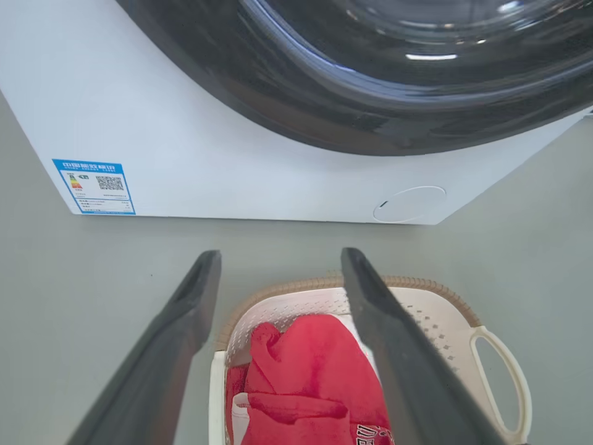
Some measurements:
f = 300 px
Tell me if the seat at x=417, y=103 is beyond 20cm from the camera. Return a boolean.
I can't spot any seat.

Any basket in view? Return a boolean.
True

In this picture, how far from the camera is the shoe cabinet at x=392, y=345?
I don't see the shoe cabinet anywhere in the frame.

